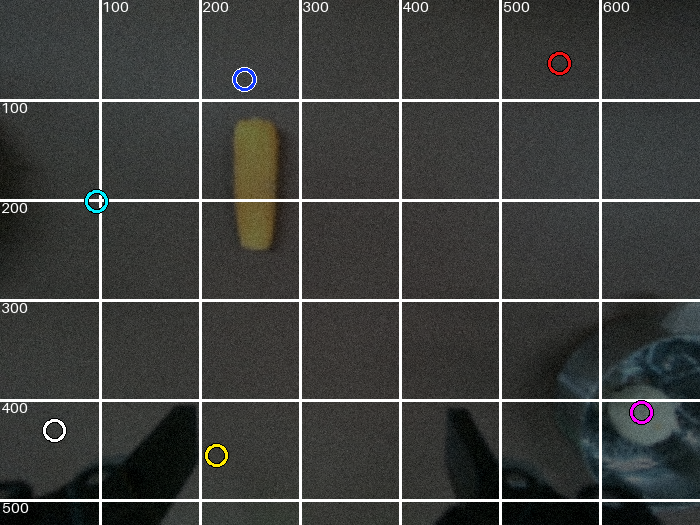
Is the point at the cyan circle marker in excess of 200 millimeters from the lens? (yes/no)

Yes

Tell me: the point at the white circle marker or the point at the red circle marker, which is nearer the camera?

The point at the red circle marker

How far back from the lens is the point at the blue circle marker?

About 511 millimeters

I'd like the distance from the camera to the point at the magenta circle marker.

About 554 millimeters

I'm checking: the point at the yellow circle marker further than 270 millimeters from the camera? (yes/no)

Yes

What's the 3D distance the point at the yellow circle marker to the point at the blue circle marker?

About 521 millimeters

